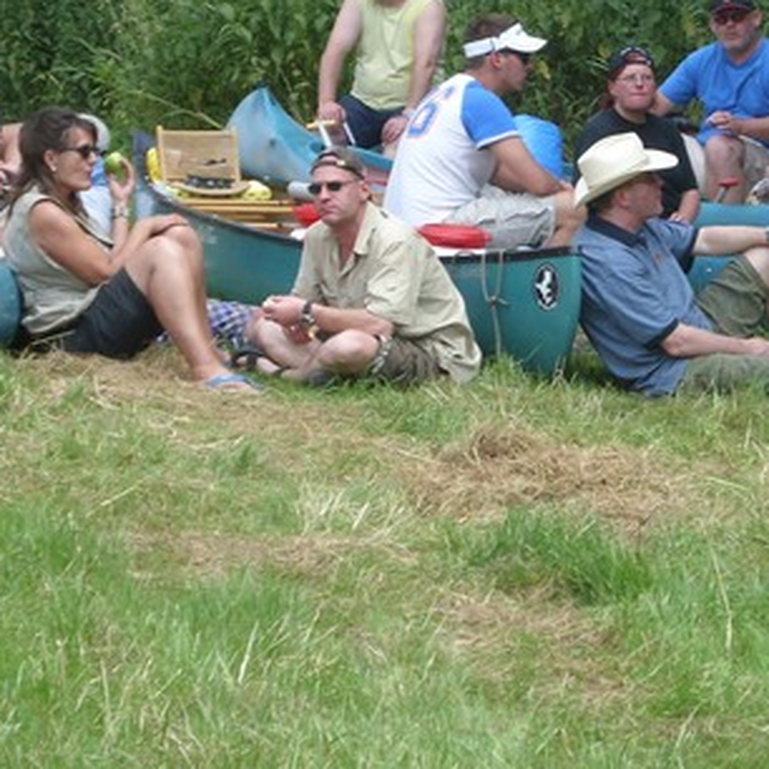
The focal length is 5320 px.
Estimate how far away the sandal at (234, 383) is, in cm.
1725.0
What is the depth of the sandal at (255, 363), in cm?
1760.0
